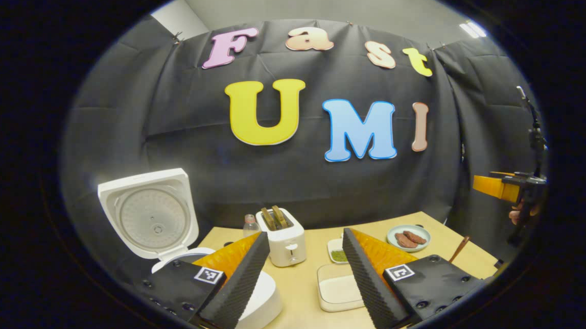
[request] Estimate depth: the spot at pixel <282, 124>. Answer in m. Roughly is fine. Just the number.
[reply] 0.68
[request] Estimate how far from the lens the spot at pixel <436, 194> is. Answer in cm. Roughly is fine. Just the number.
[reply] 76
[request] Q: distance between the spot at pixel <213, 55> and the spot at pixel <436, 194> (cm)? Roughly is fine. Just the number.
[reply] 166
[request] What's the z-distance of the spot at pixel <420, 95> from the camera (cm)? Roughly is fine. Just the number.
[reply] 63
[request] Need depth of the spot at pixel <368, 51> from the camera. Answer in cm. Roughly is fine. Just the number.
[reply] 60
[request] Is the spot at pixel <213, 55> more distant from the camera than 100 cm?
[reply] no
